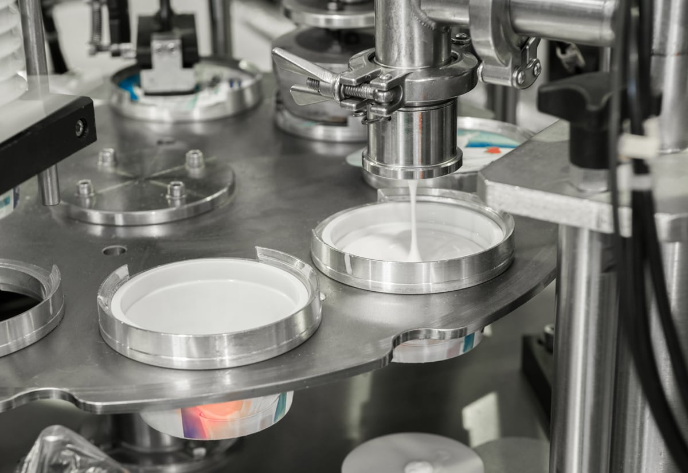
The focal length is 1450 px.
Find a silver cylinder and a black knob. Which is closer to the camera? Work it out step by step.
Silver cylinder: at (414, 143), depth ~ 93.7 cm
Black knob: at (582, 114), depth ~ 80.3 cm
Compare the depths: 80.3 < 93.7
Answer: black knob
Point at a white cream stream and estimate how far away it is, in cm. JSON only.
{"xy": [413, 224], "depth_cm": 103.3}
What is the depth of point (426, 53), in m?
0.917
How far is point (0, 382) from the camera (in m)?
0.902
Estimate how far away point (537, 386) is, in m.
1.229
